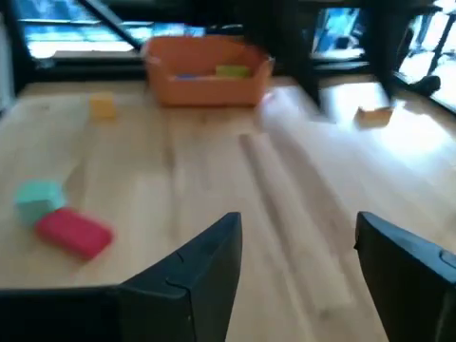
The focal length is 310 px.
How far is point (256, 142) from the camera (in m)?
0.442
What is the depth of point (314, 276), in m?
0.273
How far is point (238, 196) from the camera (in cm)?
34.8
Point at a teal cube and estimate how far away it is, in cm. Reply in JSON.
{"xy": [41, 196], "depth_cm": 27.6}
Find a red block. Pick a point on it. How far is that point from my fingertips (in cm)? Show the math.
Where the fingertips would meet: at (303, 223), depth ≈ 10.9 cm
Red block: at (68, 229), depth ≈ 27.0 cm
Ahead = object depth - fingertip depth = 27.0 - 10.9 = 16.1 cm
Right of the fingertips ≈ -19.1 cm
Down from the fingertips ≈ 3.3 cm
Total distance = sqrt(ahead^2 + right^2 + down^2) = sqrt(16.1^2 + (-19.1)^2 + 3.3^2) = 25.2 cm
